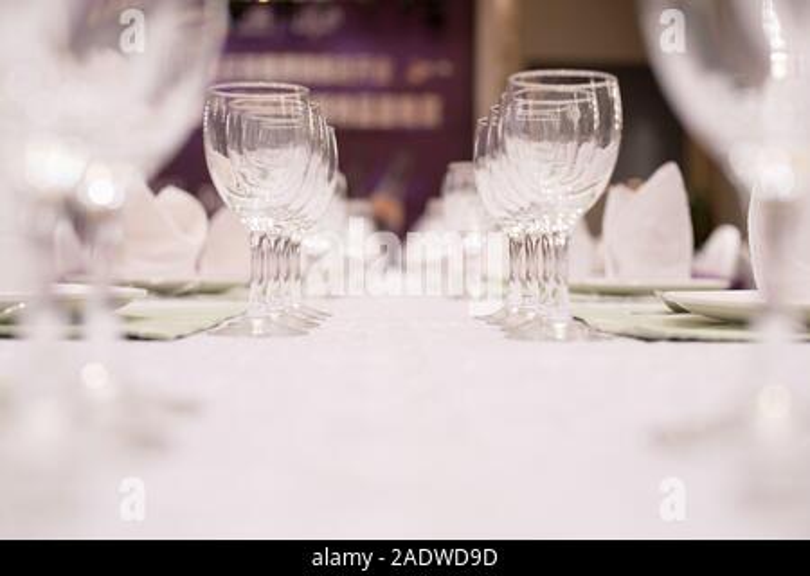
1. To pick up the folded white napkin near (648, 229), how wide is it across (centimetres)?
Something like 9 centimetres.
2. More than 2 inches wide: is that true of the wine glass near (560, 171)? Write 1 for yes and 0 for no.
1
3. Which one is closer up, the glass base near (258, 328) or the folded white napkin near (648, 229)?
The glass base is in front.
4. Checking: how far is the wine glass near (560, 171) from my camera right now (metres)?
The camera is 1.04 metres from the wine glass near (560, 171).
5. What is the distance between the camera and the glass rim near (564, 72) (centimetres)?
About 106 centimetres from the camera.
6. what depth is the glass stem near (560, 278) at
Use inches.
43 inches or so.
